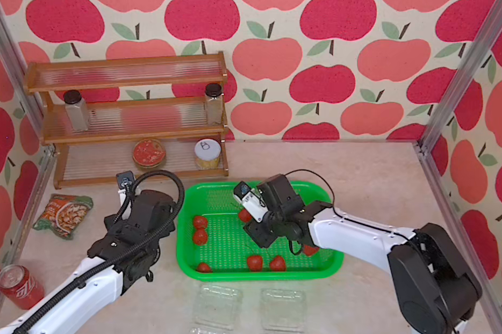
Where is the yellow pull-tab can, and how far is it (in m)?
(208, 152), 1.125 m
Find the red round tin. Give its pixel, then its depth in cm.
(148, 155), 114.0 cm
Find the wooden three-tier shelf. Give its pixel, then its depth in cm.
(133, 118), 118.4 cm
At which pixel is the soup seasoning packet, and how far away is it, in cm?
(64, 214), 104.2 cm
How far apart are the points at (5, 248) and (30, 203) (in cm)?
16.5
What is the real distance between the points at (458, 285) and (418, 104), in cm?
79.3
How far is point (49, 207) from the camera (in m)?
1.049
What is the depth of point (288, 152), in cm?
122.7
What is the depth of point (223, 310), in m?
0.901
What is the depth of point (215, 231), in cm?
102.9
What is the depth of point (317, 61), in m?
1.074
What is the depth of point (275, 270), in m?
0.929
